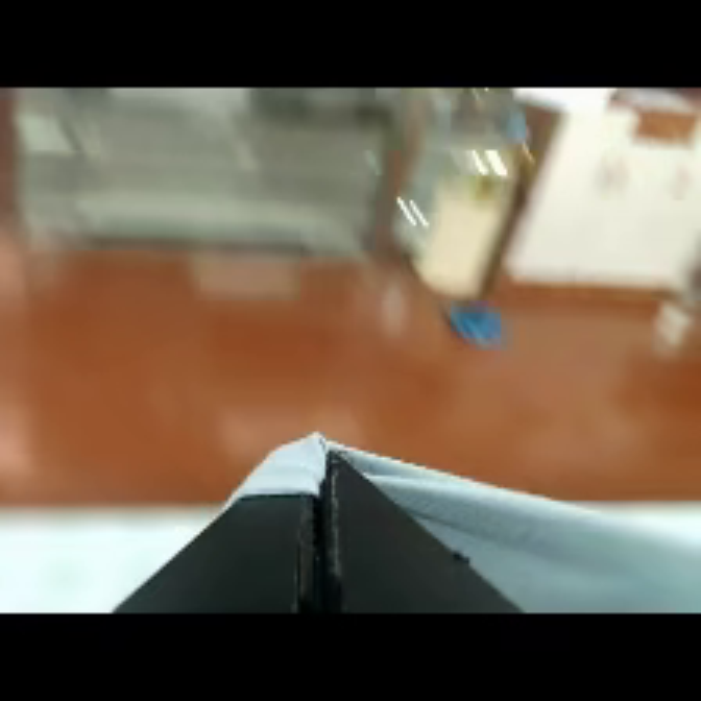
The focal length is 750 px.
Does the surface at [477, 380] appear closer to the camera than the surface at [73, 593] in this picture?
nope
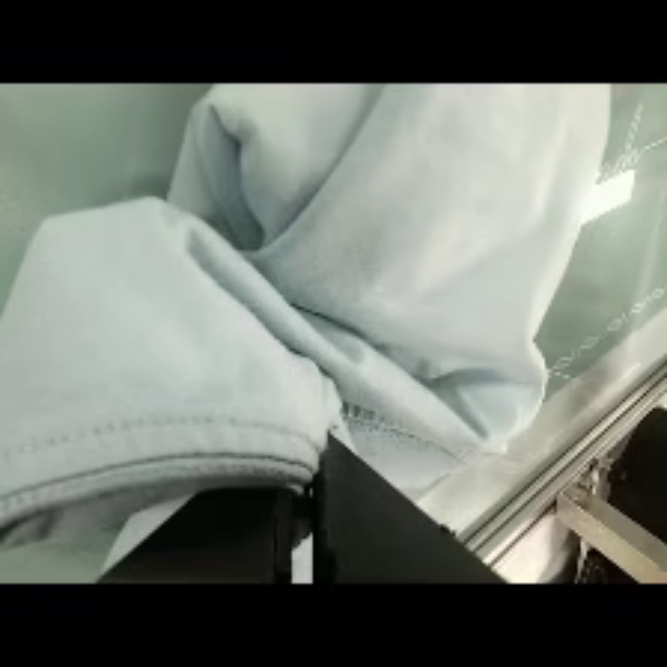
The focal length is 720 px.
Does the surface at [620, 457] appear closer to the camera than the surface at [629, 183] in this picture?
nope
